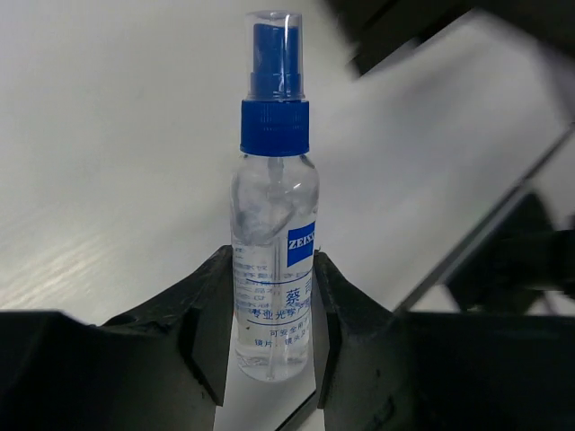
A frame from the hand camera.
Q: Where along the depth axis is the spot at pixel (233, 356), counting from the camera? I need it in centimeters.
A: It's 27.5 cm away.
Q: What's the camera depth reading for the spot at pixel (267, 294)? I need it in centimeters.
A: Looks like 11.7 cm.
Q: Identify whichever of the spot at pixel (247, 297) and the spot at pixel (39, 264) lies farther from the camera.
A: Looks like the spot at pixel (39, 264).
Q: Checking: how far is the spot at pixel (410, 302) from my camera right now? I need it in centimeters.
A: About 35.0 cm.
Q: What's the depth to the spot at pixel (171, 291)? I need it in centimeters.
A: The depth is 9.5 cm.
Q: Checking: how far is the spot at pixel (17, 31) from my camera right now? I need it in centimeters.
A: Around 23.7 cm.
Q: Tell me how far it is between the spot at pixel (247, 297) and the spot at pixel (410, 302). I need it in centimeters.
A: approx 27.2 cm
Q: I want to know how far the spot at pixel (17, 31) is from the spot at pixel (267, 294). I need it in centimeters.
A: Estimated: 26.2 cm.
